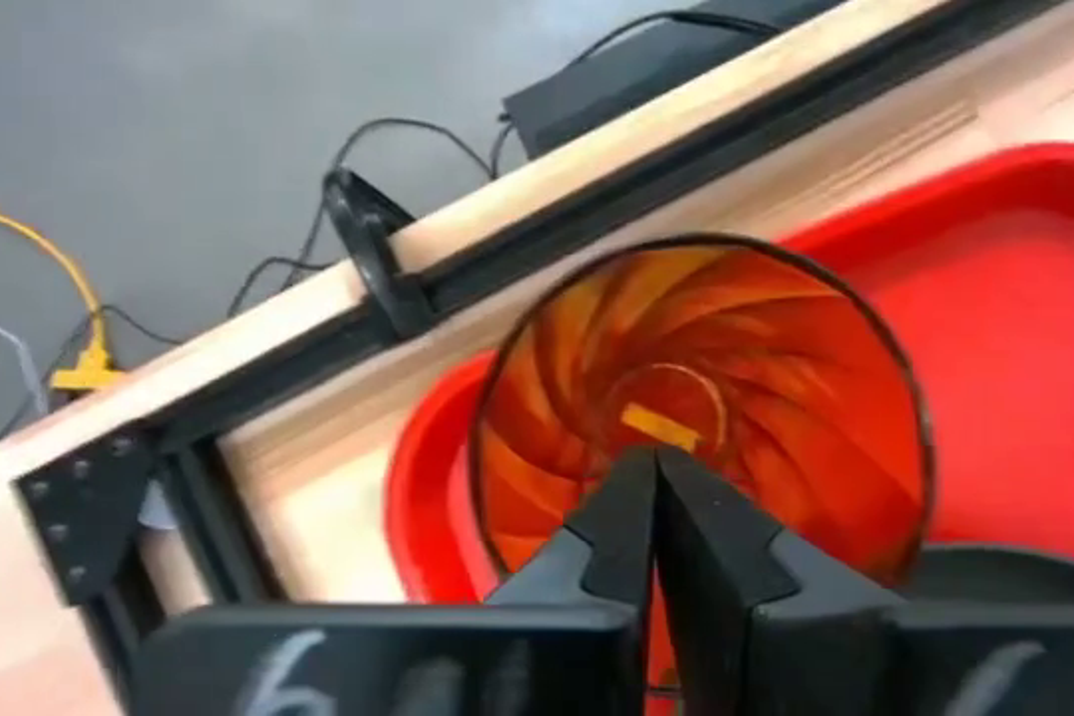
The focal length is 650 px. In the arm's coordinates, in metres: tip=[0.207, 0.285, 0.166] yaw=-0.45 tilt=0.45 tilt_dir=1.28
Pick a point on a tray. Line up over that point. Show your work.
Tray: at (1035, 265)
Going straight down, the gripper lands at: (655, 445)
Error right in the image ~ 0.164 m
Error up in the image ~ 0.076 m
Image right, in the arm's axes = (cos(yaw), sin(yaw)) = (cos(-0.45), sin(-0.45)) = (0.900, -0.435)
Image up, in the arm's axes = (-sin(yaw), cos(yaw)) = (0.435, 0.900)
Move = error right * image right + error up * image up = 0.164 * (0.900, -0.435) + 0.076 * (0.435, 0.900) = (0.181, -0.003) m
New position = tip + move = (0.207, 0.285) + (0.181, -0.003) = (0.388, 0.282) m
Length of the move = sqrt(0.181**2 + (-0.003)**2) = 0.181 m
Lined up before moving (within 0.02 m)? 0.181 >= 0.02, so no
